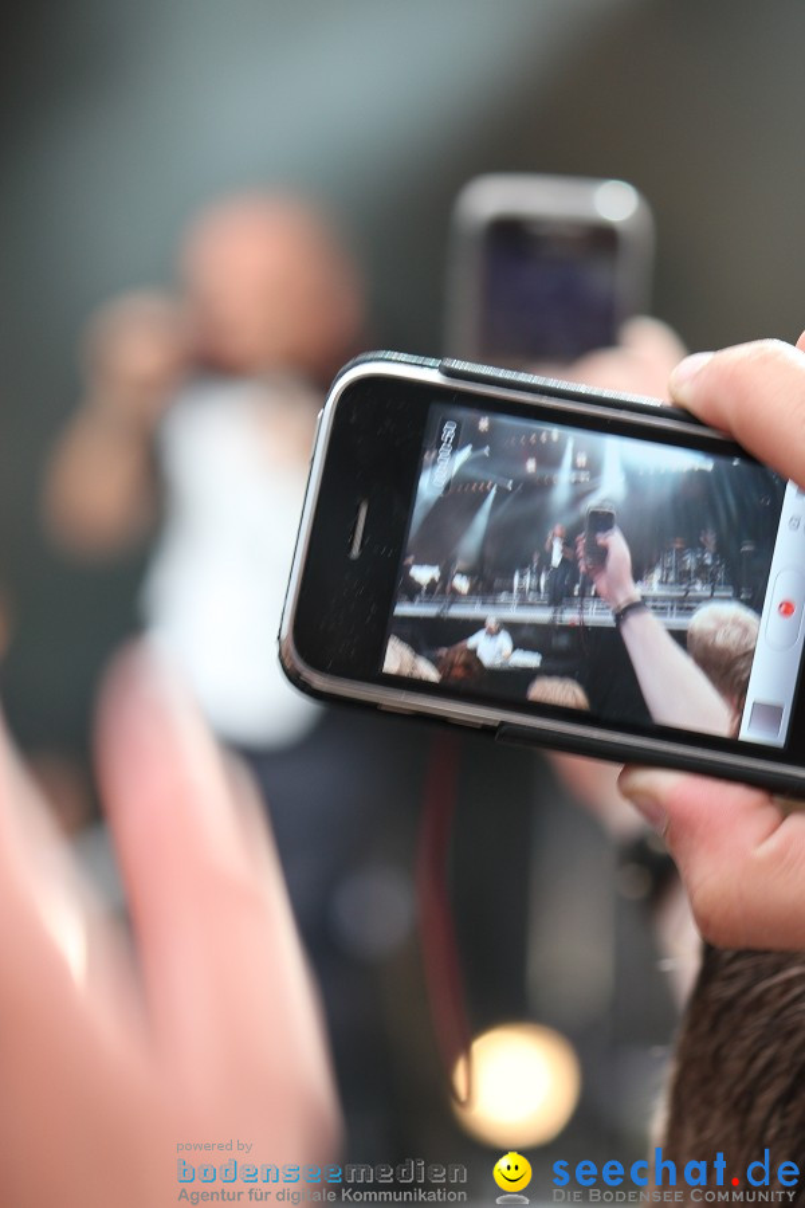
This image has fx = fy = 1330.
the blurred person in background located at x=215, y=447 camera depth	1959 mm.
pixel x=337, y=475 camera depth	1116 mm.
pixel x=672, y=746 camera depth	1101 mm.
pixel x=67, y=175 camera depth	2045 mm.
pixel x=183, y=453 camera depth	1974 mm.
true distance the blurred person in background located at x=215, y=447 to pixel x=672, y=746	1052 mm.
